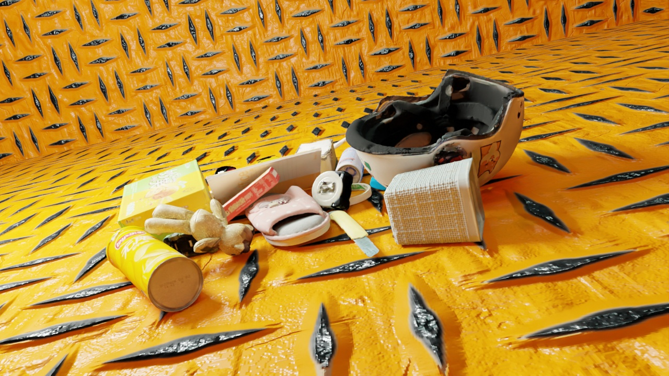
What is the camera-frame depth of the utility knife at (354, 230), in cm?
69.5
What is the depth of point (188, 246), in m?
0.741
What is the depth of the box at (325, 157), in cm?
107.7
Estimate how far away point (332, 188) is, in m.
0.796
